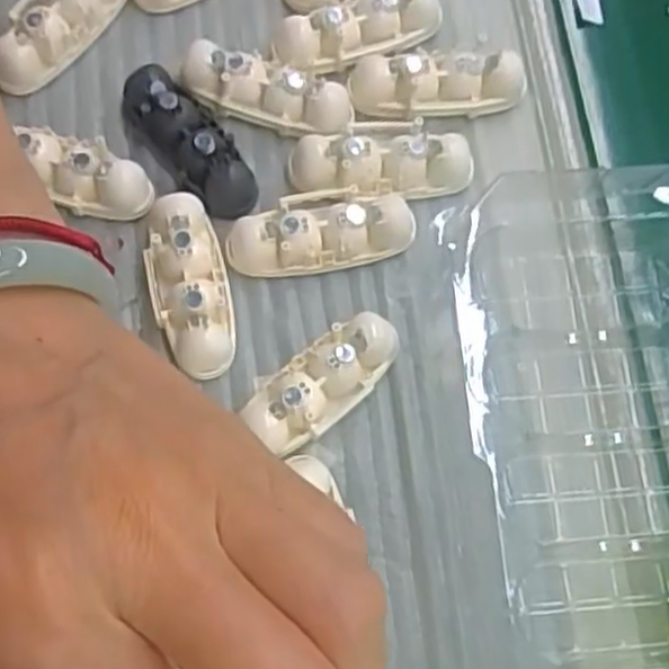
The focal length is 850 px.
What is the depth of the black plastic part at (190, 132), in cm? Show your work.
Edge pixels: (126, 78), (252, 210)
Physical span ≈ 6.3 cm
Apparent span = √((252 − 126)² + (210 − 78)²) = 182 px
Depth = focal length × physical span / apparent span = 850 × 6.3 / 182 = 29.4 cm
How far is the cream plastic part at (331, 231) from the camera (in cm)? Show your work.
Edge pixels: (224, 243), (416, 226)
Physical span ≈ 6.5 cm
Apparent span = √((416 − 224)² + (243 − 226)²) = 193 px
Depth = focal length × physical span / apparent span = 850 × 6.5 / 193 = 28.6 cm
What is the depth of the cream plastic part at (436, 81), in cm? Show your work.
Edge pixels: (347, 88), (526, 80)
Physical span ≈ 6.4 cm
Apparent span = √((526 − 347)² + (88 − 80)²) = 179 px
Depth = focal length × physical span / apparent span = 850 × 6.4 / 179 = 30.4 cm
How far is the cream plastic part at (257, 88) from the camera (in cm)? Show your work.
Edge pixels: (182, 63), (353, 123)
Physical span ≈ 6.4 cm
Apparent span = √((353 − 182)² + (123 − 63)²) = 181 px
Depth = focal length × physical span / apparent span = 850 × 6.4 / 181 = 30.1 cm
